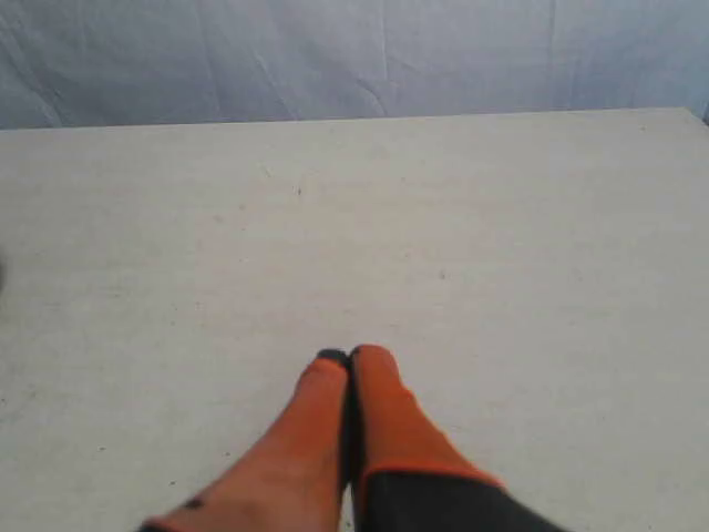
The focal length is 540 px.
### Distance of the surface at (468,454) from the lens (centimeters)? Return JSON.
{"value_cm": 28.7}

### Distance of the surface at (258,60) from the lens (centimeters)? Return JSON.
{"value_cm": 67.8}

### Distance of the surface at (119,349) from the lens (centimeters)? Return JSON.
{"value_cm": 36.4}

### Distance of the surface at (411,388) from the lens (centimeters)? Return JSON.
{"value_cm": 32.3}

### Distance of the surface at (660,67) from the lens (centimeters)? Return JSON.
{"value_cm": 67.5}

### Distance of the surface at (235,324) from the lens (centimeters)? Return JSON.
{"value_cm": 37.8}

